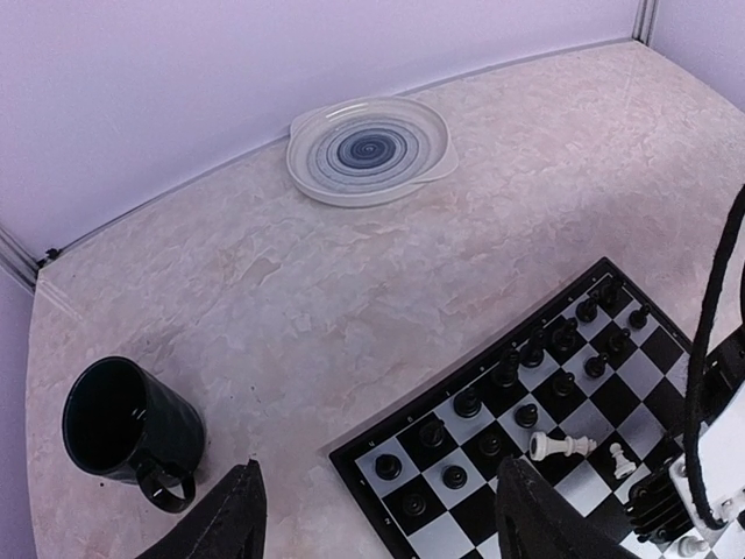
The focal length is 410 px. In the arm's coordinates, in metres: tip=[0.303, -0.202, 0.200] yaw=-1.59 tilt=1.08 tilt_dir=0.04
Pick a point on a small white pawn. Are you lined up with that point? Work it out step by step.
Small white pawn: pixel (541, 445)
Going straight down, the gripper lands at: (411, 515)
Error right in the image ≈ 0.086 m
Error up in the image ≈ 0.035 m
Image right, in the arm's axes = (cos(yaw), sin(yaw)) = (cos(-1.59), sin(-1.59)) = (-0.019, -1.000)
Image up, in the arm's axes = (-sin(yaw), cos(yaw)) = (1.000, -0.019)
Move = error right × image right + error up × image up = 0.086 × (-0.019, -1.000) + 0.035 × (1.000, -0.019) = (0.033, -0.087) m
New position = tip + move = (0.303, -0.202) + (0.033, -0.087) = (0.336, -0.289) m
Distance to move = √(0.033² + (-0.087)²) = 0.093 m
Lined up (within 0.02 m)? 0.093 ≥ 0.02, so no
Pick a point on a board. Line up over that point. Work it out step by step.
Board: pixel (630, 407)
Going straight down, the gripper lands at: (411, 515)
Error right in the image ≈ 0.165 m
Error up in the image ≈ 0.053 m
Image right, in the arm's axes = (cos(yaw), sin(yaw)) = (cos(-1.59), sin(-1.59)) = (-0.019, -1.000)
Image up, in the arm's axes = (-sin(yaw), cos(yaw)) = (1.000, -0.019)
Move = error right × image right + error up × image up = 0.165 × (-0.019, -1.000) + 0.053 × (1.000, -0.019) = (0.050, -0.166) m
New position = tip + move = (0.303, -0.202) + (0.050, -0.166) = (0.353, -0.368) m
Distance to move = √(0.050² + (-0.166)²) = 0.173 m
Lined up before moving (within 0.02 m)? 0.173 ≥ 0.02, so no
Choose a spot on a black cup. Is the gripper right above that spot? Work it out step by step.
Black cup: pixel (156, 430)
Going straight down, the gripper lands at: (411, 515)
Error right in the image ≈ -0.161 m
Error up in the image ≈ 0.045 m
Image right, in the arm's axes = (cos(yaw), sin(yaw)) = (cos(-1.59), sin(-1.59)) = (-0.019, -1.000)
Image up, in the arm's axes = (-sin(yaw), cos(yaw)) = (1.000, -0.019)
Move = error right × image right + error up × image up = -0.161 × (-0.019, -1.000) + 0.045 × (1.000, -0.019) = (0.048, 0.160) m
New position = tip + move = (0.303, -0.202) + (0.048, 0.160) = (0.351, -0.042) m
Distance to move = √(0.048² + 0.160²) = 0.167 m
Lined up (within 0.02 m)? 0.167 ≥ 0.02, so no
